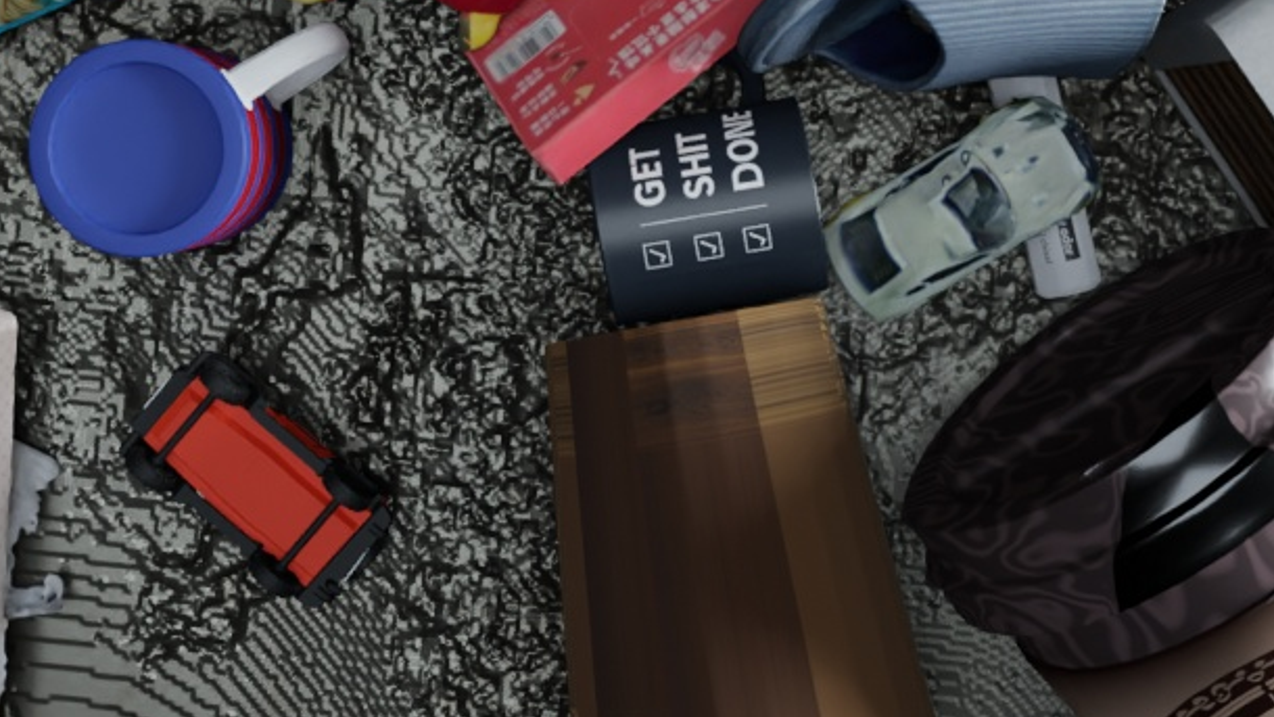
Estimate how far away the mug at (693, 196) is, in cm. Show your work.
Endpoints: (733, 64), (777, 302)
Real span ≈ 8.8 cm
Span in the image = sqrt((777 - 733)^2 + (302 - 64)^2) = 242 px
Focal length ≈ 1920 px
Distance = focal length * real span / span in the image = 1920 * 8.8 / 242 = 69.8 cm
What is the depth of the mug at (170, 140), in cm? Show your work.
Endpoints: (46, 88), (344, 61)
Real span ≈ 10.7 cm
Span in the image = sqrt((344 - 46)^2 + (88 - 61)^2) = 299 px
Distance = focal length * real span / span in the image = 1920 * 10.7 / 299 = 68.7 cm
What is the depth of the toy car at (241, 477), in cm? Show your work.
Endpoints: (152, 397), (362, 562)
Real span ≈ 9.8 cm
Span in the image = sqrt((362 - 152)^2 + (562 - 397)^2) = 267 px
Distance = focal length * real span / span in the image = 1920 * 9.8 / 267 = 70.5 cm
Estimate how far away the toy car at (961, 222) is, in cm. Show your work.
Endpoints: (838, 279), (1084, 135)
Real span ≈ 10.4 cm
Span in the image = sqrt((1084 - 838)^2 + (279 - 135)^2) = 285 px
Distance = focal length * real span / span in the image = 1920 * 10.4 / 285 = 70.1 cm
